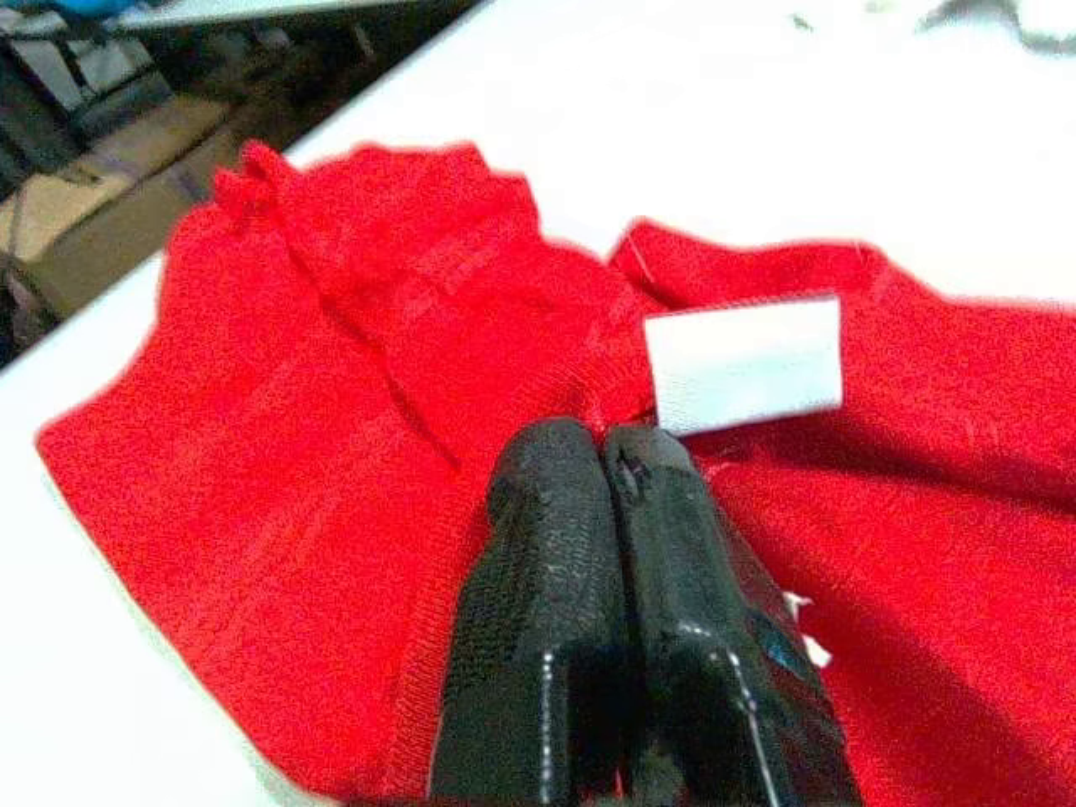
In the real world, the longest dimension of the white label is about 2.9 centimeters.
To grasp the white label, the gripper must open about 1.7 centimeters.
